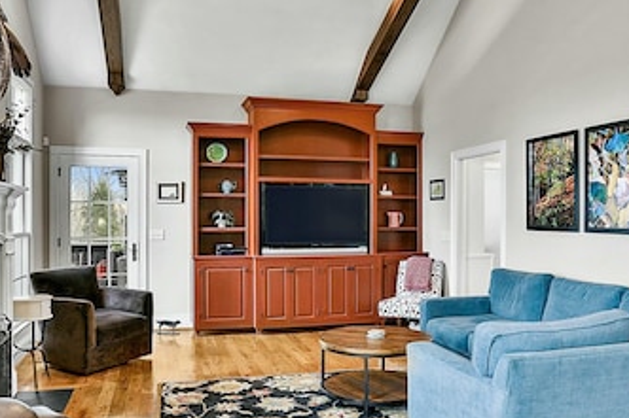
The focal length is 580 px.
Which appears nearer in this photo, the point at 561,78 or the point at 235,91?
the point at 561,78

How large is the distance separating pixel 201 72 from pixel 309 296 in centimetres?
280

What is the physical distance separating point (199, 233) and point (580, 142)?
13.5 feet

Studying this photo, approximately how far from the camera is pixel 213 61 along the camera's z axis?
255 inches

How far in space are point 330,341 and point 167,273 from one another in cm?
323

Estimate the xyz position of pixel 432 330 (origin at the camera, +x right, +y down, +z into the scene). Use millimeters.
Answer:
(719, 735, 3535)

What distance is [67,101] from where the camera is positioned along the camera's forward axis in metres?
6.49

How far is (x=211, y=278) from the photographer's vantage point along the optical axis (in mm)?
6451

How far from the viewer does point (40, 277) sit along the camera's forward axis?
4.99 m

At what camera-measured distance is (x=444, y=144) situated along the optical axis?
21.9 feet

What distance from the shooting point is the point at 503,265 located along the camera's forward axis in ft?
18.2

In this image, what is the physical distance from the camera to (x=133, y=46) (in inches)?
243

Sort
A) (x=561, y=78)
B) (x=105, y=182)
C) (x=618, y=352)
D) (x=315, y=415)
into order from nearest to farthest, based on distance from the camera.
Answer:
(x=618, y=352), (x=315, y=415), (x=561, y=78), (x=105, y=182)

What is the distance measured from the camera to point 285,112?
21.7 feet

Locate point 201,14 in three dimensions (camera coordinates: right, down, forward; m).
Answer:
(-1.15, -1.99, 5.96)

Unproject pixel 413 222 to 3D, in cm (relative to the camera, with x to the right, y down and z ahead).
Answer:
(128, 17, 748)

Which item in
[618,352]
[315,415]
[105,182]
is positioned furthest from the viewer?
[105,182]

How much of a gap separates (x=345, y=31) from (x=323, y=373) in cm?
381

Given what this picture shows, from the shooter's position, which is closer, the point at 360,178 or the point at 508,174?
the point at 508,174

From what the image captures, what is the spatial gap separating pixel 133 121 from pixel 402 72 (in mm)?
3214

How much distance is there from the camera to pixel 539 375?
2.41m

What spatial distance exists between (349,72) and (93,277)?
3.67 meters

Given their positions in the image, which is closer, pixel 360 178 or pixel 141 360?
pixel 141 360
